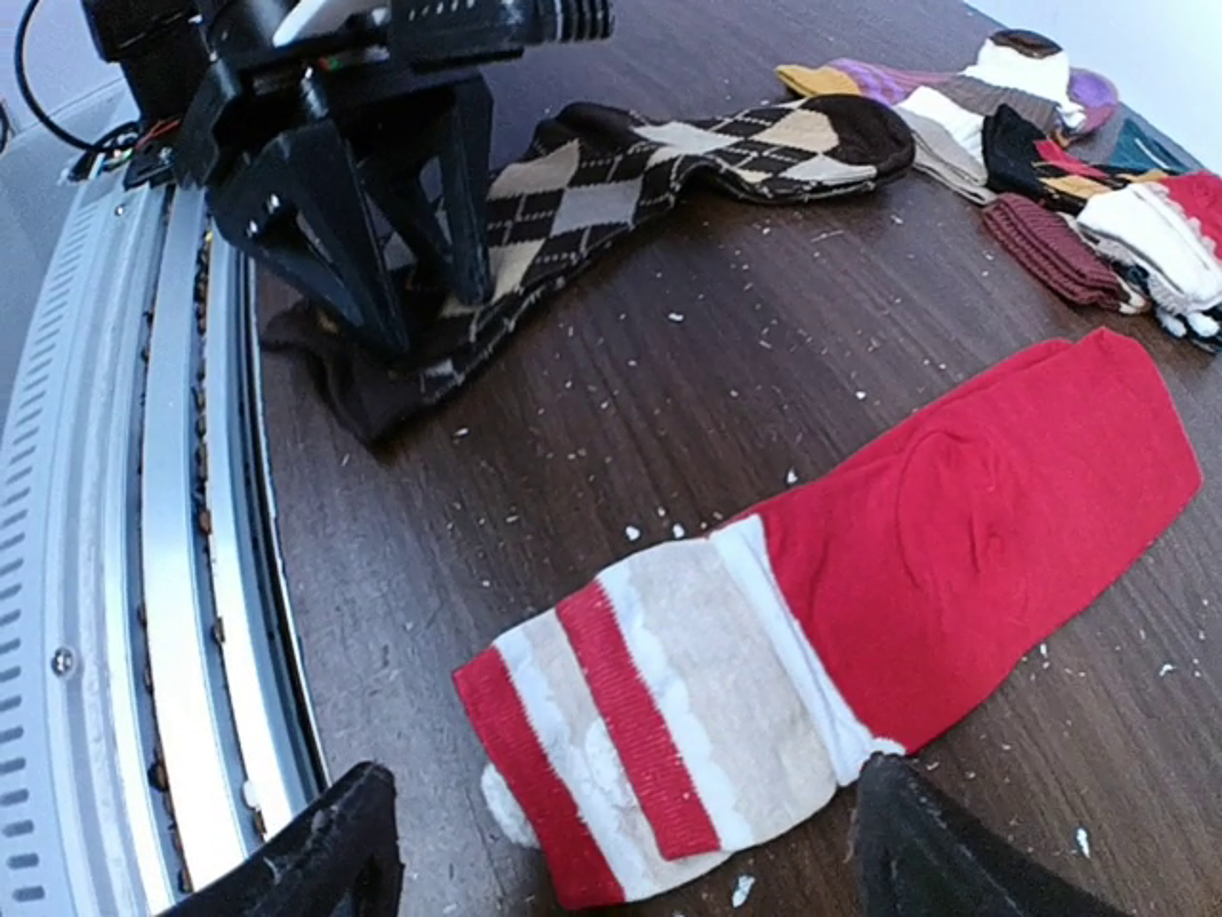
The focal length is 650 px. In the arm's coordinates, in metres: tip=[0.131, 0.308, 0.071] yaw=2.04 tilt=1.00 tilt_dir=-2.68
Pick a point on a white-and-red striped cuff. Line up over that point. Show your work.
White-and-red striped cuff: pixel (650, 698)
Spot straight below the gripper: (628, 815)
Error right in the image ~ 0.006 m
Error up in the image ~ 0.029 m
Image right, in the arm's axes = (cos(yaw), sin(yaw)) = (cos(2.04), sin(2.04)) = (-0.452, 0.892)
Image up, in the arm's axes = (-sin(yaw), cos(yaw)) = (-0.892, -0.452)
Move = error right * image right + error up * image up = 0.006 * (-0.452, 0.892) + 0.029 * (-0.892, -0.452) = (-0.029, -0.008) m
Goal = tip + move = (0.131, 0.308) + (-0.029, -0.008) = (0.102, 0.300) m
Distance to move = sqrt((-0.029)**2 + (-0.008)**2) = 0.030 m
Already lined up (within 0.02 m)? 0.030 >= 0.02, so no
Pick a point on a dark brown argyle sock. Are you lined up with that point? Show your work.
Dark brown argyle sock: pixel (650, 163)
Spot straight below the gripper: (628, 815)
Error right in the image ~ 0.015 m
Error up in the image ~ 0.249 m
Image right, in the arm's axes = (cos(yaw), sin(yaw)) = (cos(2.04), sin(2.04)) = (-0.452, 0.892)
Image up, in the arm's axes = (-sin(yaw), cos(yaw)) = (-0.892, -0.452)
Move = error right * image right + error up * image up = 0.015 * (-0.452, 0.892) + 0.249 * (-0.892, -0.452) = (-0.229, -0.099) m
Goal = tip + move = (0.131, 0.308) + (-0.229, -0.099) = (-0.098, 0.209) m
Distance to move = sqrt((-0.229)**2 + (-0.099)**2) = 0.249 m
Lined up (within 0.02 m)? 0.249 >= 0.02, so no
